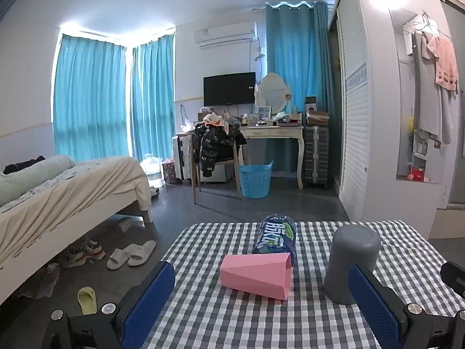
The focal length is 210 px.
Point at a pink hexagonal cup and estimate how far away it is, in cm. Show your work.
Pixel: (258, 276)
Edge pixels: (256, 253), (256, 294)
Size in pixels = 294 - 253 = 41 px
Real size ≈ 5.8 cm
Distance = focal length · real size / size in pixels = 210 · 5.8 / 41 = 29.7 cm
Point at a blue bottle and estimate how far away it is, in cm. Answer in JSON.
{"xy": [277, 235], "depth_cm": 33.8}
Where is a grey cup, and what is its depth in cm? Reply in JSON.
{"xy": [350, 245], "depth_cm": 24.3}
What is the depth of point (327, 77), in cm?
220.1
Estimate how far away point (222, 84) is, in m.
2.475
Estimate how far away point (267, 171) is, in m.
2.080
